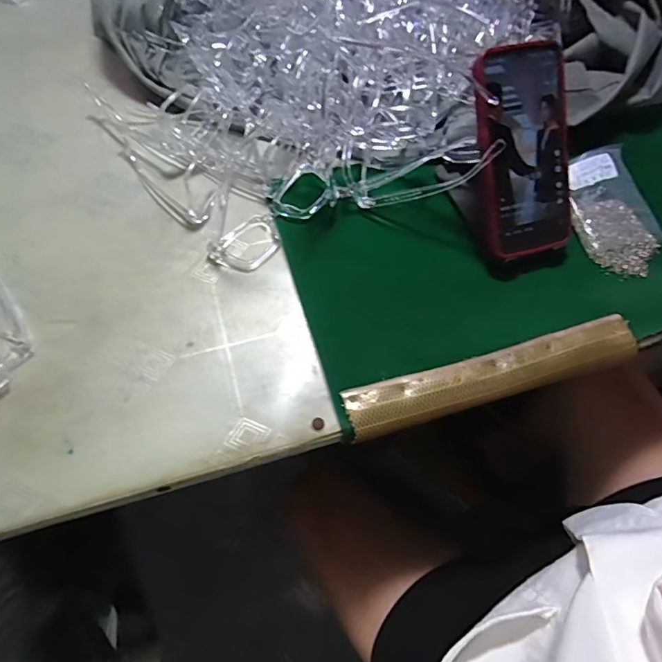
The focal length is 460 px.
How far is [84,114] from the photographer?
522mm

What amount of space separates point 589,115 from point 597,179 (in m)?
0.083

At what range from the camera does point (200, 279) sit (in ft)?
1.345

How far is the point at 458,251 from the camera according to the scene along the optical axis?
1.438 feet

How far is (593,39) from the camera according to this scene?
0.516m

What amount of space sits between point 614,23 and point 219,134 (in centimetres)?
46.5

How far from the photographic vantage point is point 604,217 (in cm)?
45.6

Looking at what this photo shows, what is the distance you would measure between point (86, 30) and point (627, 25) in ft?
2.180

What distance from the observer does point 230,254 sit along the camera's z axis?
427 millimetres

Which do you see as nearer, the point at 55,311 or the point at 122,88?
the point at 55,311

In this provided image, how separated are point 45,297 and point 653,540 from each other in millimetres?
465

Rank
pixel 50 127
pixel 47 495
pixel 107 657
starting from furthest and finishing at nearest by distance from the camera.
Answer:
pixel 50 127, pixel 107 657, pixel 47 495

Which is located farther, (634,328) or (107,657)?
(107,657)

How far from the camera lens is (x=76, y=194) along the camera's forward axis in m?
0.461

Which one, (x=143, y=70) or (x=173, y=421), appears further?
(x=143, y=70)

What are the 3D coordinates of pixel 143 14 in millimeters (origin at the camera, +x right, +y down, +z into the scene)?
(-210, -354, 514)

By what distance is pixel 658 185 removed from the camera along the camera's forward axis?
1.530ft

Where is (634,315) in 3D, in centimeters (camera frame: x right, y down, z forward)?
(26.8, -1.4, 40.6)

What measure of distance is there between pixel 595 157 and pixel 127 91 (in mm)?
533

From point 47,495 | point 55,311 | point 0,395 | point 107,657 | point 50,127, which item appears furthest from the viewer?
point 50,127

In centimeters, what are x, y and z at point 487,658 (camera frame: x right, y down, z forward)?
(7.9, 16.7, 23.1)

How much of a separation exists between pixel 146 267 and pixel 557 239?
37.4cm

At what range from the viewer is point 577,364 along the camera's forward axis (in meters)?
0.381
